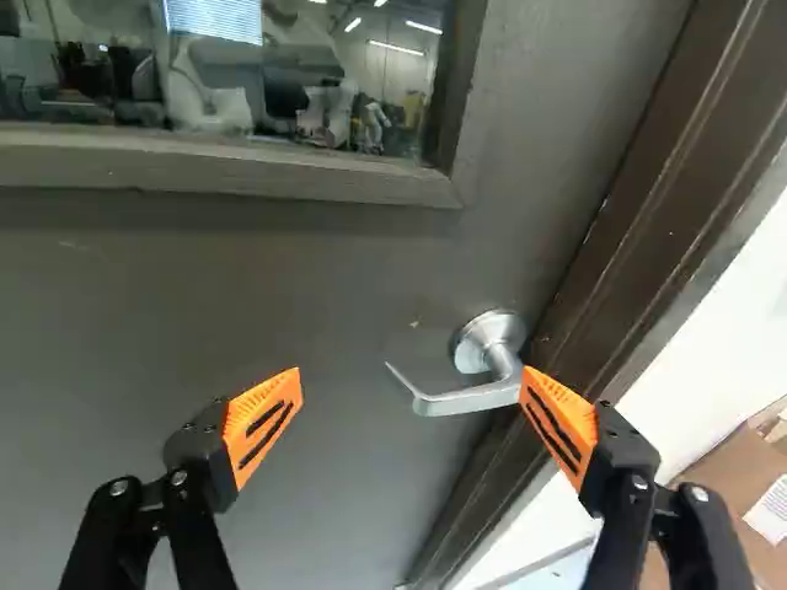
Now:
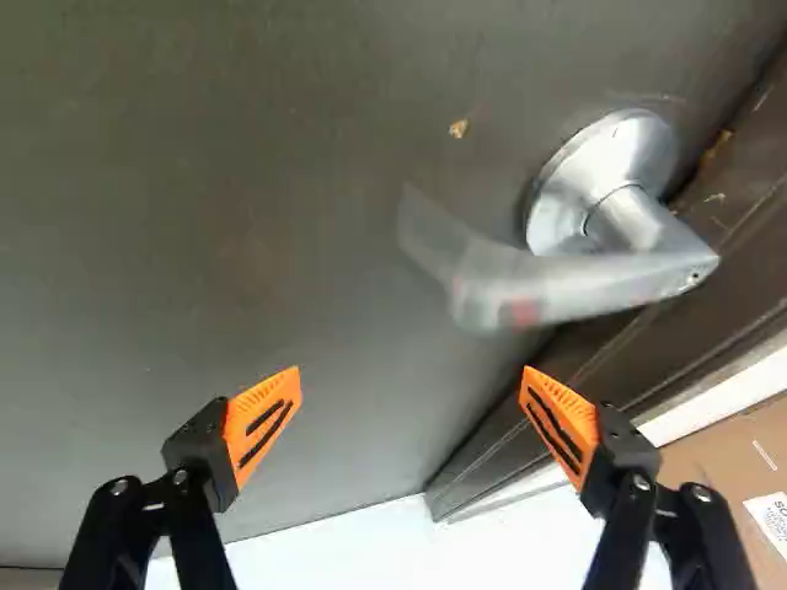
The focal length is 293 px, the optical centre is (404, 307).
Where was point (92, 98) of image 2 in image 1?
[265, 326]
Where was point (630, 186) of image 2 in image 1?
[502, 343]
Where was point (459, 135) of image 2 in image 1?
[414, 326]
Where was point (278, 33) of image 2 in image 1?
[344, 304]
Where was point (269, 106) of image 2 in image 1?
[335, 324]
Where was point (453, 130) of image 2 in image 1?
[411, 324]
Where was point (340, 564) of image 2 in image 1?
out of view
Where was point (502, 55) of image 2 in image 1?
[431, 301]
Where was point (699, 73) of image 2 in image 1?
[522, 294]
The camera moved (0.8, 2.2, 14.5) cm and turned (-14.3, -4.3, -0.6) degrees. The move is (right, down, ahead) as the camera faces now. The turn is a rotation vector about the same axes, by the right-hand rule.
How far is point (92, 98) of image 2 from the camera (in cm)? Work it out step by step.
Same point in image 1: (265, 326)
Lens distortion: too large to triangulate
Depth ≈ 8.9 cm
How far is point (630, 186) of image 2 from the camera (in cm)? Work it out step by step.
Same point in image 1: (502, 343)
Lens distortion: small
With the camera's turn undone = (502, 343) rotated by (14.3, 4.3, 0.6) degrees = (527, 271)
Parallax in x = 527 − 630 = -103 px
Pixels from centre = 527 − 404 = 123 px
Depth = (focal length × move right − pixels from centre × move ahead) ÷ parallax = (293 × 0.8 − 123 × 14.5) ÷ (-103) = (234.4 − 1783.5) ÷ (-103) = -1549.1 ÷ (-103) = 15.0 cm
